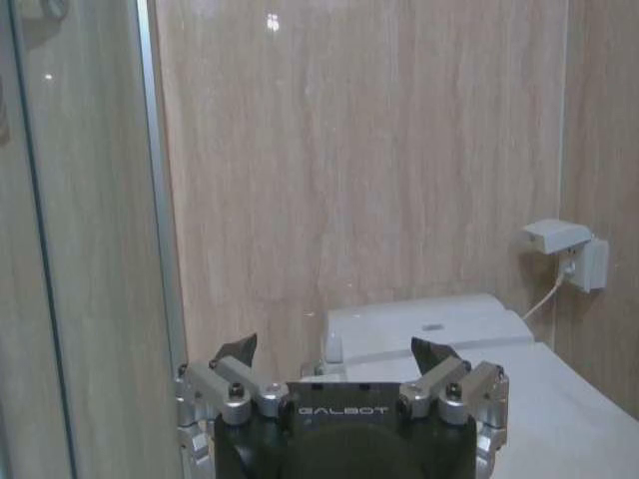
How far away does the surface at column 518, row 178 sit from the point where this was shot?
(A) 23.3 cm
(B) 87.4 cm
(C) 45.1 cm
B
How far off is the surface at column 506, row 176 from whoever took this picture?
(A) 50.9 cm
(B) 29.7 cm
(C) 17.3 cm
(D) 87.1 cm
D
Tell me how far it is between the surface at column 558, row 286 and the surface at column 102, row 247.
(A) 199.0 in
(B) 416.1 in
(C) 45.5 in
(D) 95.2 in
C
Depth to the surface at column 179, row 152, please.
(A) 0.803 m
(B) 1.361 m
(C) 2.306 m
A
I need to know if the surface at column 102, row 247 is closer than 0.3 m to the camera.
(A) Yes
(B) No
B
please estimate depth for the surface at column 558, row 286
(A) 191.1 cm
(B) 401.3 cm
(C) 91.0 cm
C
